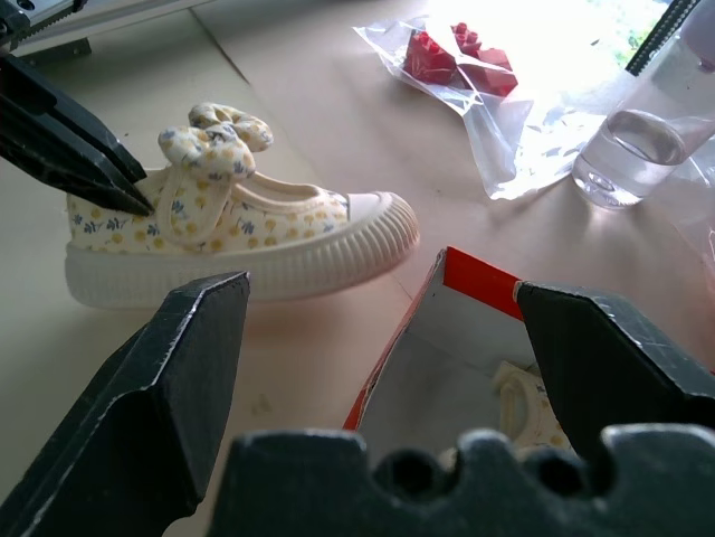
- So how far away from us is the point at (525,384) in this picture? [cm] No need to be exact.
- Around 22 cm.
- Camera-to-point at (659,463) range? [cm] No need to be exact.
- Around 5 cm.
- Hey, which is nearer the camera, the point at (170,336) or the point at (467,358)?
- The point at (170,336).
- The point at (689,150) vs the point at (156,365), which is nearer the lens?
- The point at (156,365).
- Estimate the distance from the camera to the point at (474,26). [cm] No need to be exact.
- Around 45 cm.
